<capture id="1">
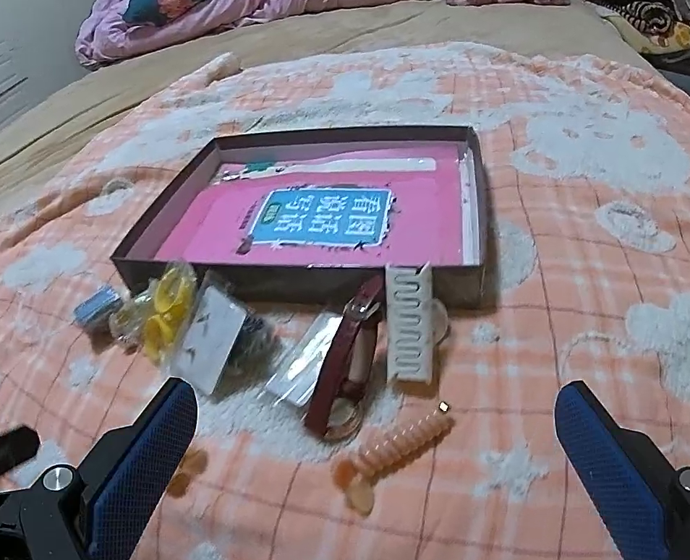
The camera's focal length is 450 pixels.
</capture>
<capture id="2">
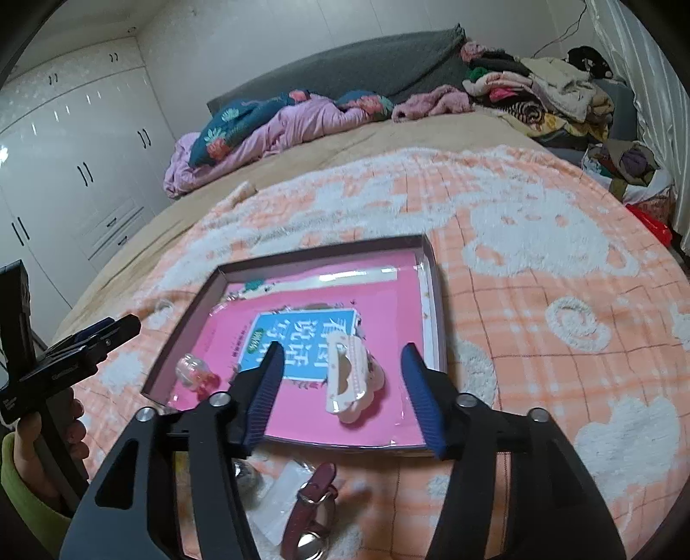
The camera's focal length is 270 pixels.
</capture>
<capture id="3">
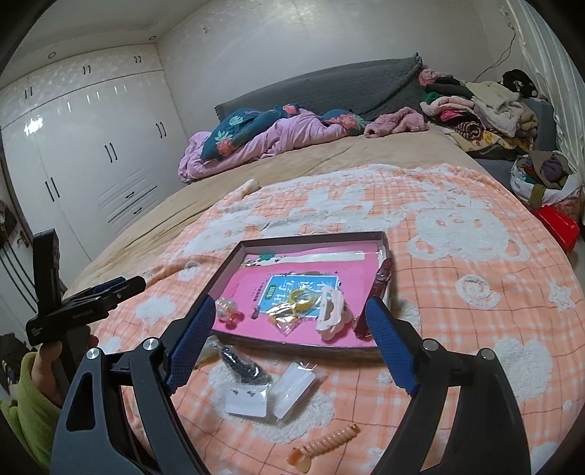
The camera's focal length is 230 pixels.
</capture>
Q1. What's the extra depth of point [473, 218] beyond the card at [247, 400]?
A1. about 5.9 inches

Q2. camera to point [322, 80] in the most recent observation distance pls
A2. about 65.2 inches

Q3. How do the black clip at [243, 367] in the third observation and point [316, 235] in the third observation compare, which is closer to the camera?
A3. the black clip at [243, 367] in the third observation

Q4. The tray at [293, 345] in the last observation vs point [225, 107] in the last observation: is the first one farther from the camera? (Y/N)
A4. N

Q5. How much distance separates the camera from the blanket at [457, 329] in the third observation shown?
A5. about 8.2 inches

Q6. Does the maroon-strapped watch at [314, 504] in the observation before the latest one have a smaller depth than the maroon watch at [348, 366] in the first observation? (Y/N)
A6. Y

